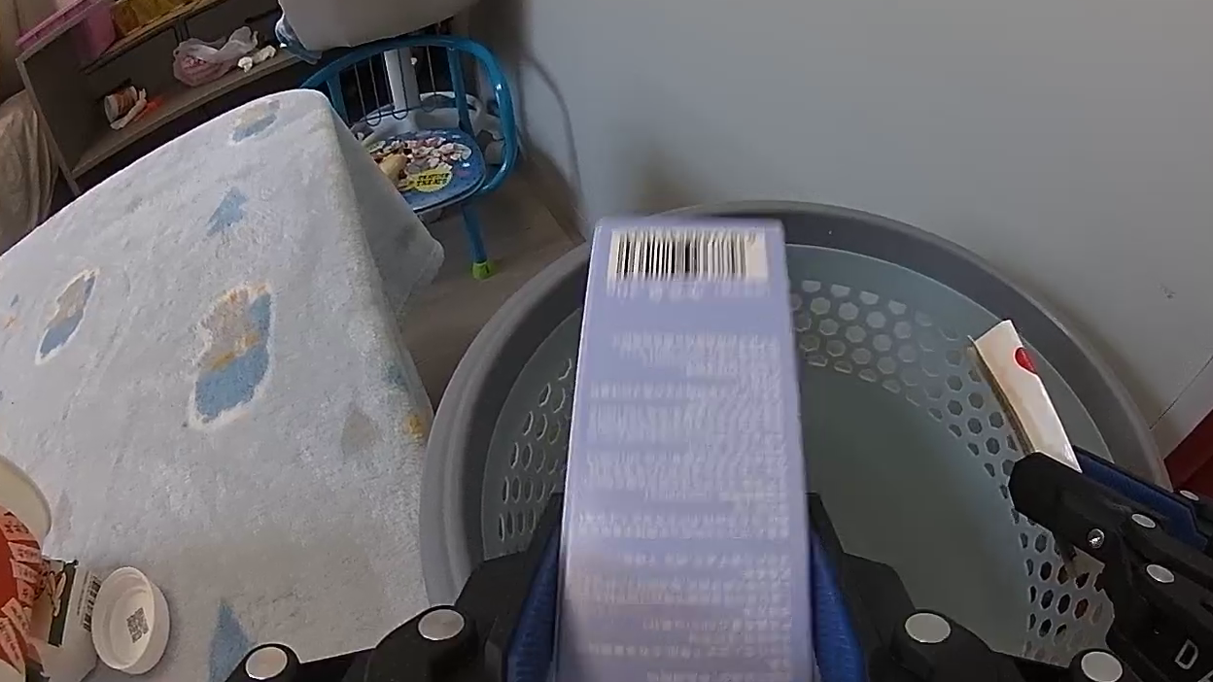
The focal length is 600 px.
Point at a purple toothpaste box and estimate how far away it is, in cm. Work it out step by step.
Pixel: (682, 623)
Opposite edges: (562, 583), (809, 585)
Size in pixels = √((809 − 562)² + (585 − 583)²) = 247 px
True size ≈ 4.1 cm
Distance = focal length × true size ÷ size in pixels = 600 × 4.1 ÷ 247 = 10.0 cm
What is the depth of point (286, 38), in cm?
68.3
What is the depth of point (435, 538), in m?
0.144
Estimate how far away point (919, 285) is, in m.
0.262
